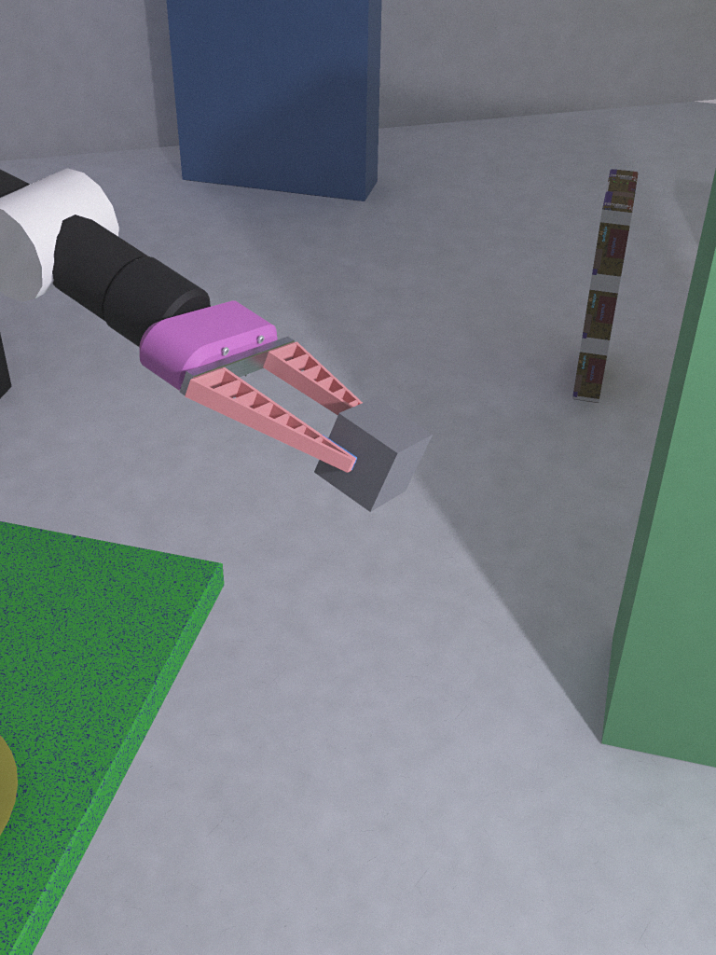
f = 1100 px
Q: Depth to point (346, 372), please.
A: 9.5 feet
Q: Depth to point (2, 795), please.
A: 2.5 feet
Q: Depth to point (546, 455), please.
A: 8.6 feet
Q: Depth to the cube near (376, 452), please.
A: 1.9 feet
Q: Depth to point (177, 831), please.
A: 5.9 feet
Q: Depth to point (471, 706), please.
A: 6.6 feet
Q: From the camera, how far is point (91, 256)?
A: 2.1 feet
